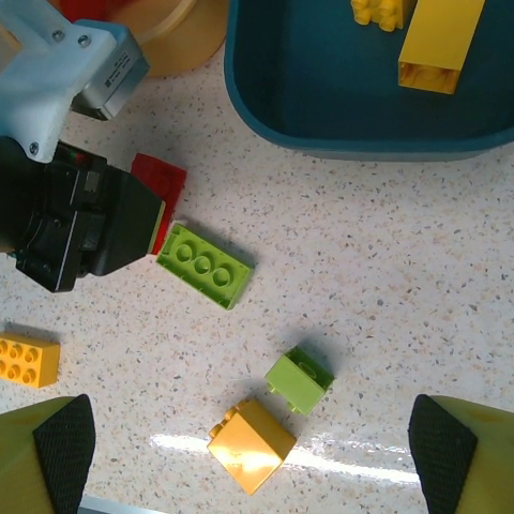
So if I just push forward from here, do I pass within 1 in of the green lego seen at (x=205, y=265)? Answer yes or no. no
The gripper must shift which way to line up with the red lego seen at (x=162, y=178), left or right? left
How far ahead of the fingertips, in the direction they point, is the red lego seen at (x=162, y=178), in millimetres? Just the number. 213
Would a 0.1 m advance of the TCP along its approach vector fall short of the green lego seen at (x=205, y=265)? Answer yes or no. yes
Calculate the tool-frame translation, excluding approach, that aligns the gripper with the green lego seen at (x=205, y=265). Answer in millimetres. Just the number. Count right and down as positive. (-29, 56)
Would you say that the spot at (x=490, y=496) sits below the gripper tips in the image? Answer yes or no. yes
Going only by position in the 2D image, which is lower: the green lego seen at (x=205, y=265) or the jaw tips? the jaw tips
